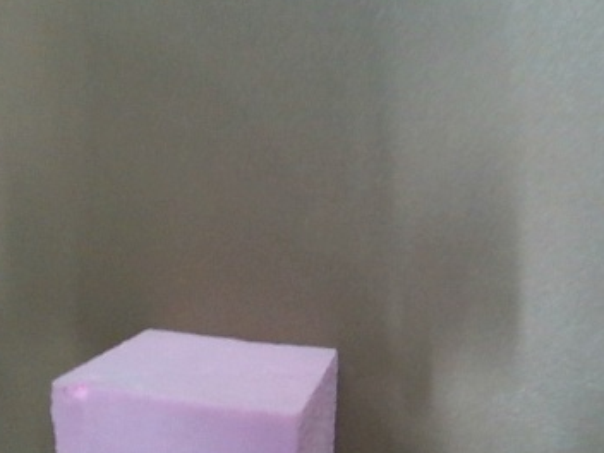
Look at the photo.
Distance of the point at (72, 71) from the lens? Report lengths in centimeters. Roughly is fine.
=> about 21 centimetres
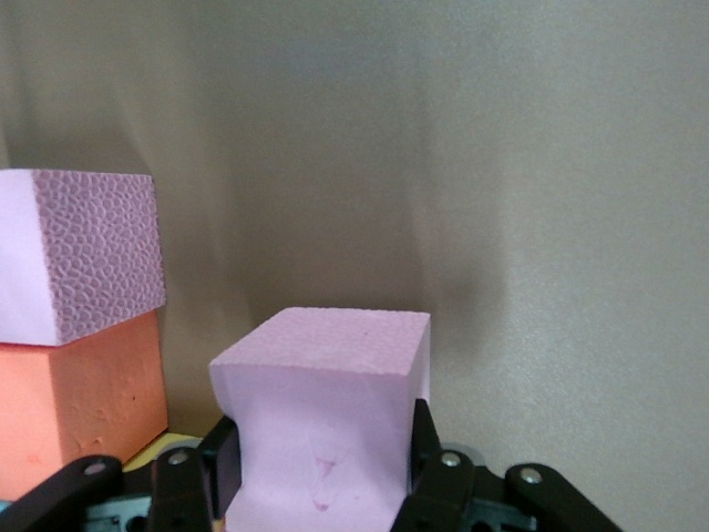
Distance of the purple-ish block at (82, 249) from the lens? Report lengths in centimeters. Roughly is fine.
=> about 15 centimetres
